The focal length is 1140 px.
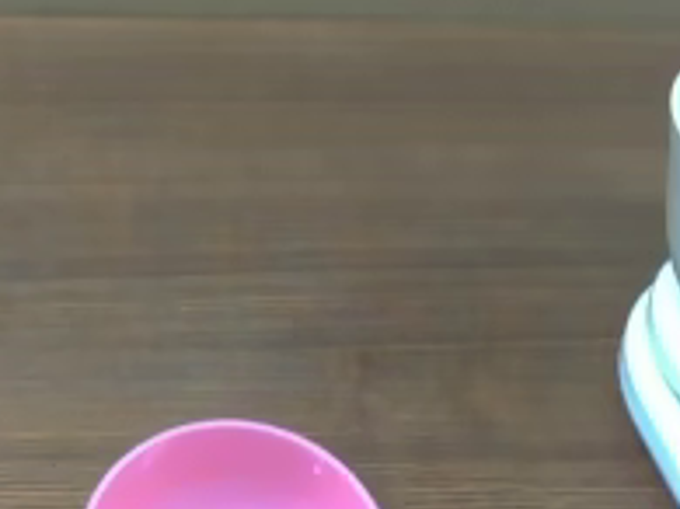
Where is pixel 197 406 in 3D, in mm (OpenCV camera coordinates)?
(-46, 47, 360)

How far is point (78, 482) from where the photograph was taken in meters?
0.327

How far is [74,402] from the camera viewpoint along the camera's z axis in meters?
0.353

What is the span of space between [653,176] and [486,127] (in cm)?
7.6

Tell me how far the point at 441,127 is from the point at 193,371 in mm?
207

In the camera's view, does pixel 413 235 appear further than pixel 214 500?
Yes

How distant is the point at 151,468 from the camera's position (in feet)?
0.995

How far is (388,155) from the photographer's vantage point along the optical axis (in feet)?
1.661

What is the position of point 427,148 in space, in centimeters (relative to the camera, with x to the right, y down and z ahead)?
(3.7, -4.8, 51.3)

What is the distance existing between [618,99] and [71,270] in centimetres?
29.7

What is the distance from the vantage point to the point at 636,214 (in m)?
0.485

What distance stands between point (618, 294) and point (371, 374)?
10.9 cm

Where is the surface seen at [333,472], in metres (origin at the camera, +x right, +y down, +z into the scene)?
(-0.003, 0.056, 0.305)

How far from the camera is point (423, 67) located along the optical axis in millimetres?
583

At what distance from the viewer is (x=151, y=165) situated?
1.563ft

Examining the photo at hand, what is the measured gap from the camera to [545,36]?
632 mm

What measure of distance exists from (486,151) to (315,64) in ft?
0.360

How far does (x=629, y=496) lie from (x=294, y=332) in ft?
0.384

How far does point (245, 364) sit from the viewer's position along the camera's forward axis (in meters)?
0.379
